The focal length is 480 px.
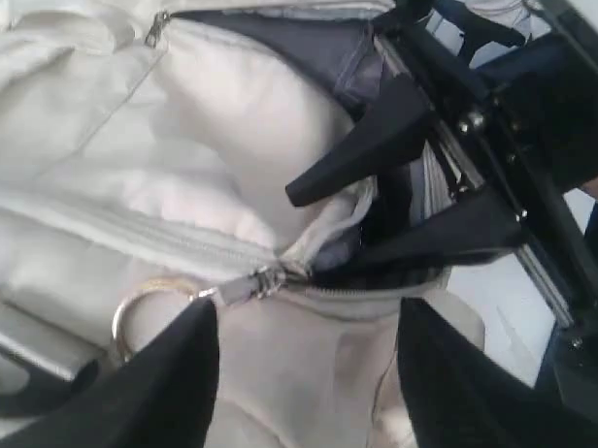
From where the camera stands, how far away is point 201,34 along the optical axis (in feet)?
1.275

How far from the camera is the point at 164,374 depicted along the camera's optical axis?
0.083 meters

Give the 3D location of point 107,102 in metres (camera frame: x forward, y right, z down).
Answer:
(0.371, -0.149, -0.095)

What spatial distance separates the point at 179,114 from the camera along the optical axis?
373 millimetres

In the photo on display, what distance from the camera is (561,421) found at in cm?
6.9

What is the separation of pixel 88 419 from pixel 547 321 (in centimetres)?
49.0

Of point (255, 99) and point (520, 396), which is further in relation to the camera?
point (255, 99)

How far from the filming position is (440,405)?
0.090m

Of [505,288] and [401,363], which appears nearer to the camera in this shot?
[401,363]

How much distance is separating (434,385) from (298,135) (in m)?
0.288

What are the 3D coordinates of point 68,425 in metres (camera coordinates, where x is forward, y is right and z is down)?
(0.068, -0.032, 0.028)

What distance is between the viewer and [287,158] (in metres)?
0.356

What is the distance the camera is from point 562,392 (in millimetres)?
422

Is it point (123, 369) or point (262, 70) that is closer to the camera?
point (123, 369)

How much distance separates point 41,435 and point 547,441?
6.6cm

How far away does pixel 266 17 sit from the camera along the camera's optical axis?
1.249ft

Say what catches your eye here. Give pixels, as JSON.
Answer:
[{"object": "gold pull ring", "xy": [139, 304]}, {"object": "zipper slider", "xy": [267, 282]}]
